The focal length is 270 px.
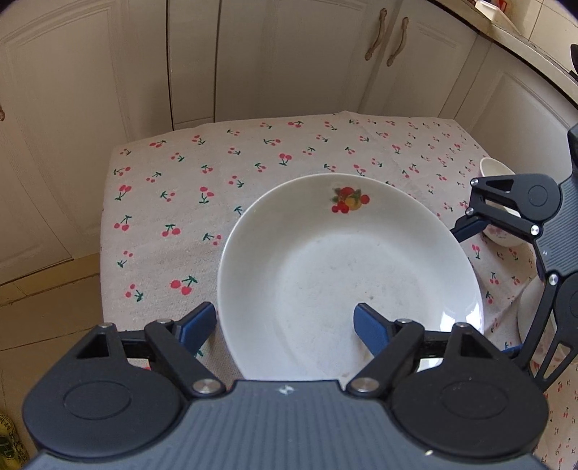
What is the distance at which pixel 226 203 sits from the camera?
20.8 centimetres

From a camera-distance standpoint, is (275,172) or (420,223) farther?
(275,172)

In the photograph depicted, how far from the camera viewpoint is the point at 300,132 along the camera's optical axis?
0.279 metres

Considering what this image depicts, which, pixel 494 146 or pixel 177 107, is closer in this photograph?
pixel 177 107

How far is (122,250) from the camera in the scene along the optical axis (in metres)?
0.172

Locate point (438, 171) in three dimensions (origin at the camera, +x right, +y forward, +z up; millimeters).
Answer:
(193, 294, 91)

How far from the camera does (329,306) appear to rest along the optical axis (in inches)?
6.85

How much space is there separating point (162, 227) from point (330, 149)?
0.604 ft

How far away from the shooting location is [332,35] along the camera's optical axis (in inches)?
16.77

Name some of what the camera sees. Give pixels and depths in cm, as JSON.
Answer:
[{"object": "plate", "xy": [347, 275], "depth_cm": 18.8}, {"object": "cherry cloth", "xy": [188, 188], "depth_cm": 21.0}]

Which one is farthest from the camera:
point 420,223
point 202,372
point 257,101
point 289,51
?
point 257,101

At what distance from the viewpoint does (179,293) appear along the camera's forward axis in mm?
163

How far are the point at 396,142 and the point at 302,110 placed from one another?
1.093 feet

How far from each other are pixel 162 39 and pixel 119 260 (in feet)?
1.266

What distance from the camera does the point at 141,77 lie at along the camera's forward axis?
1.154ft

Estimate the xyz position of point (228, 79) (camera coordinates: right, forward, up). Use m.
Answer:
(-0.111, 0.436, 0.311)

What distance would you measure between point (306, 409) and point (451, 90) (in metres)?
1.002

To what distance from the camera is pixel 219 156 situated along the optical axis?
0.236 metres
